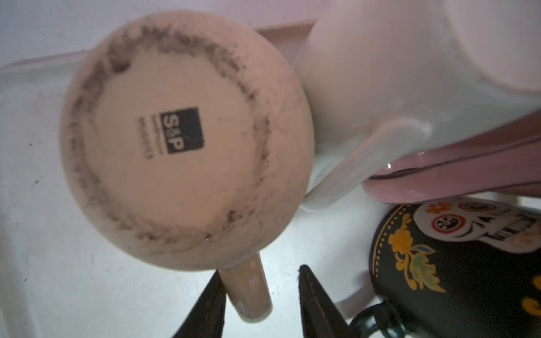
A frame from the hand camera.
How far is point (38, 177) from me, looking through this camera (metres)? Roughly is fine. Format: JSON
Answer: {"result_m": 0.13}
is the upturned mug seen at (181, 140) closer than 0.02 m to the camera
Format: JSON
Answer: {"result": false}
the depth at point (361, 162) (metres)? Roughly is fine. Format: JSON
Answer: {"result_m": 0.07}
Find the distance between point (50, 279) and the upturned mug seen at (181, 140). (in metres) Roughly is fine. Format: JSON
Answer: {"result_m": 0.17}
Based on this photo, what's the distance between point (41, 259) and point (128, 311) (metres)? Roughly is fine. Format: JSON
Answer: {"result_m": 0.07}
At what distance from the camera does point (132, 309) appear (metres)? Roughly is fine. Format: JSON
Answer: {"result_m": 0.14}
